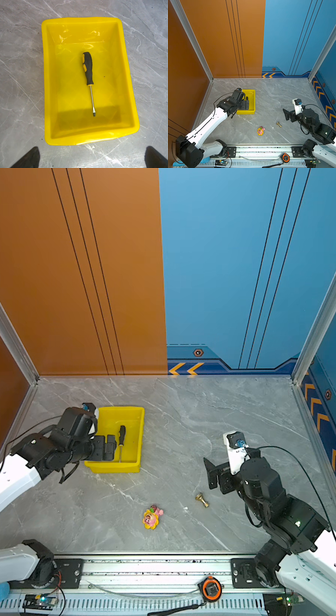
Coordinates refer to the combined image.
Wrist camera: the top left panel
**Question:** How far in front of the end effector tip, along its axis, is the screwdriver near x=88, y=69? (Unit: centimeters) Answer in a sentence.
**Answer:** In the gripper's forward direction, the gap from the tips to the screwdriver near x=88, y=69 measures 21.3 centimeters.

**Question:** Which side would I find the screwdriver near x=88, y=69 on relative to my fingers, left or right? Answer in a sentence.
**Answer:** To reach the screwdriver near x=88, y=69, the hand has to go left.

